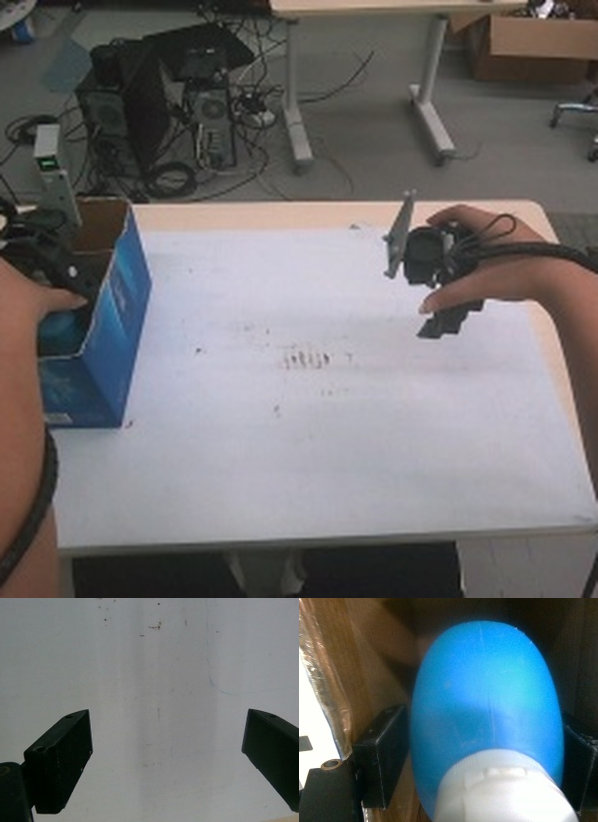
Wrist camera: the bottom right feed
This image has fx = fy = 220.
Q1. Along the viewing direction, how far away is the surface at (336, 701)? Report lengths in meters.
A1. 0.071 m

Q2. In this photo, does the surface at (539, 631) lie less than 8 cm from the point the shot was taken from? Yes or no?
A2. No

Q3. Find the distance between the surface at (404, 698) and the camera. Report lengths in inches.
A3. 5.6 in

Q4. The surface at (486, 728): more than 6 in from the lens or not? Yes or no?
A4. No

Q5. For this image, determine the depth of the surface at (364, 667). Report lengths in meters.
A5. 0.094 m

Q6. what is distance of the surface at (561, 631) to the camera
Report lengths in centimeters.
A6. 10.3 cm

